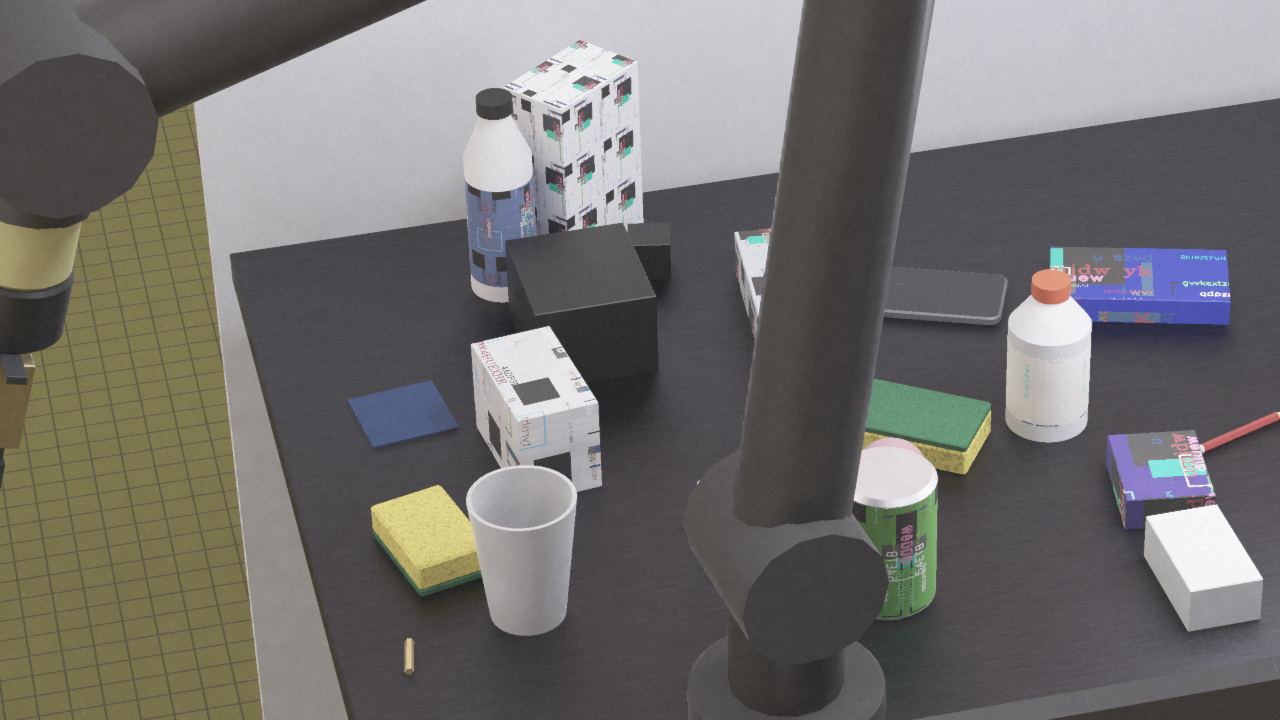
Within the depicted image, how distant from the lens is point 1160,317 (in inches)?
121.04

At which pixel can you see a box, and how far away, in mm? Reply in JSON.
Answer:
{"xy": [1203, 568], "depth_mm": 2744}

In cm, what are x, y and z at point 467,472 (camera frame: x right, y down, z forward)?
(-13.5, 8.8, 293.6)

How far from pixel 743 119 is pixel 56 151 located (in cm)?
125.7

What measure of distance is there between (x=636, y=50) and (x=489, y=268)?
273 millimetres

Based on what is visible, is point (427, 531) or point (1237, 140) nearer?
point (427, 531)

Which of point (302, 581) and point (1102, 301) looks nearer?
point (1102, 301)

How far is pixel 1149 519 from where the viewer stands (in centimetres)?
279.5

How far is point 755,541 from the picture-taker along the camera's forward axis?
253.6 centimetres

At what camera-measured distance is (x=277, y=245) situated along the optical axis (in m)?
3.29

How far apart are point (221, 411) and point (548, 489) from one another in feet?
6.42

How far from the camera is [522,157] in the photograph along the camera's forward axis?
3072mm

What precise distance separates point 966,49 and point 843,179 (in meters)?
0.98

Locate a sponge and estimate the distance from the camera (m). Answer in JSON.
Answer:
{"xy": [929, 423], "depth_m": 2.923}

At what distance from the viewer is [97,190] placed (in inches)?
85.67

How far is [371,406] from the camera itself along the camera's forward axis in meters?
3.01

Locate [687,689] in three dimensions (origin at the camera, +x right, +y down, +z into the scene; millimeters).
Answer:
(34, 233, 2660)

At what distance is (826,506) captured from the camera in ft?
8.30

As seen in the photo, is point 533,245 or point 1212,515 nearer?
point 1212,515
